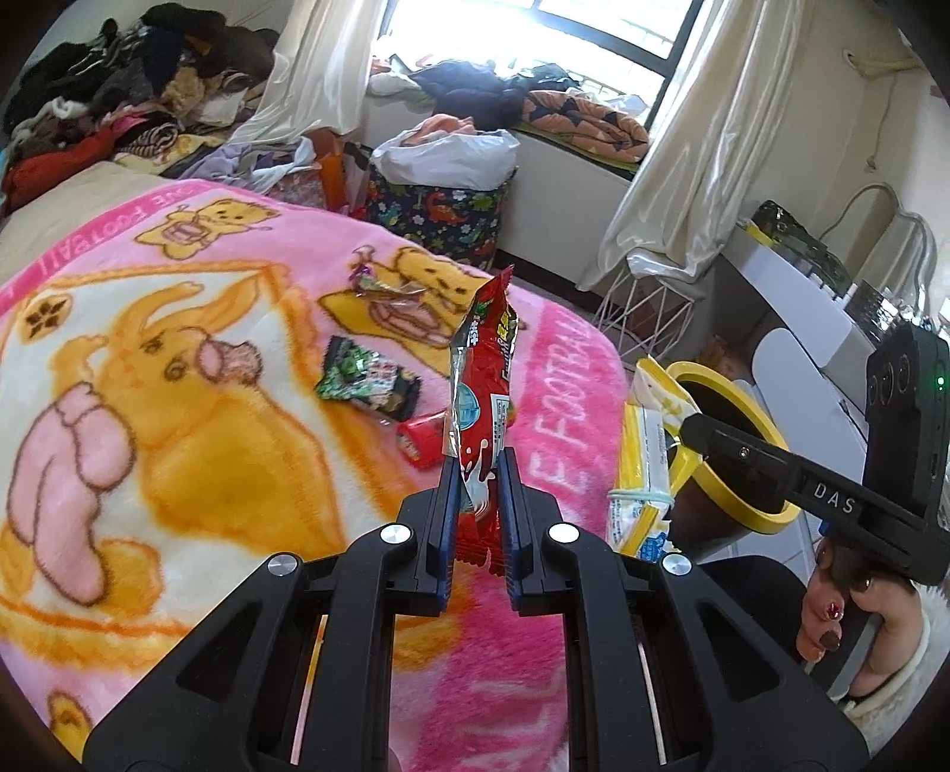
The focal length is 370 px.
Query: Numbering the items starting from the image's right edge, which gets number 1, the yellow wrapper at <645, 470> or the red tube?
Result: The yellow wrapper.
Query: If a cursor moved straight across the picture from right to left, would it pass the yellow wrapper at <645, 470> before the green packet at <369, 383>?
Result: Yes.
Query: If the lens is focused on the crumpled foil wrapper at <386, 288>, should I tell the photographer to turn the focus nearer or farther to sharpen the long red snack wrapper at <484, 363>?
Result: Nearer.
Query: If they were exactly equal in size, which would fill less of the frame: the crumpled foil wrapper at <386, 288> or the yellow wrapper at <645, 470>?
Result: The crumpled foil wrapper.
